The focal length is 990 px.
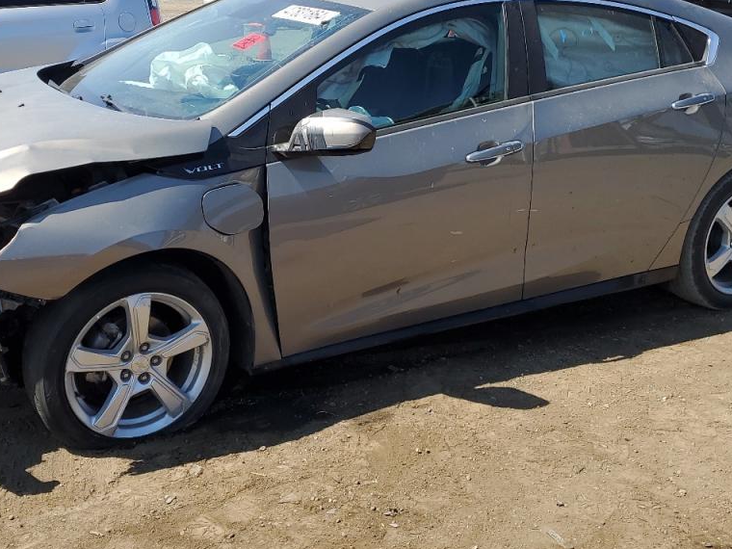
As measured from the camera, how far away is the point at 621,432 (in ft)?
13.2

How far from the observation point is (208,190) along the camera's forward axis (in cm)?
358

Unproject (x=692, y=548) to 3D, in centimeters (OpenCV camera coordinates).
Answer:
(104, 88, 329)

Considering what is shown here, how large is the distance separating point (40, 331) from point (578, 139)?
243 centimetres

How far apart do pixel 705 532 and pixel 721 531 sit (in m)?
0.06

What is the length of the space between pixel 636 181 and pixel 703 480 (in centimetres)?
150

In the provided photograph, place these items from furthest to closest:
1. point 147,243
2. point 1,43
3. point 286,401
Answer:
point 1,43
point 286,401
point 147,243

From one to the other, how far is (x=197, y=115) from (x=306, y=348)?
3.35ft

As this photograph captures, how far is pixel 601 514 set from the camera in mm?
3442

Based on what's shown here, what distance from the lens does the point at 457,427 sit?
397 cm

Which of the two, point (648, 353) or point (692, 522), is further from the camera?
point (648, 353)

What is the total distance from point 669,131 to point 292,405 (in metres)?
2.18

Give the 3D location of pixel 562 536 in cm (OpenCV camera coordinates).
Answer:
(64, 85, 331)

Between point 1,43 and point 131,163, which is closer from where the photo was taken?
point 131,163

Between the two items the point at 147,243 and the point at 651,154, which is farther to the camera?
the point at 651,154

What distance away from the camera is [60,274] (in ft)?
10.8

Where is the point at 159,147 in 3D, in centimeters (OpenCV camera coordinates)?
(-75, -46, 353)

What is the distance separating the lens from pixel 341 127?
3.64 metres

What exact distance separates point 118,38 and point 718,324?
599 centimetres

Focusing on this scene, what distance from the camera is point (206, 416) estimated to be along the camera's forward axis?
3.95m

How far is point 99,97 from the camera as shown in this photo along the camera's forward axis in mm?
4211

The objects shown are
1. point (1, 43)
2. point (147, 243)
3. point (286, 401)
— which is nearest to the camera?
point (147, 243)

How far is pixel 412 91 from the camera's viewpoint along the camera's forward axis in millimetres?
4101
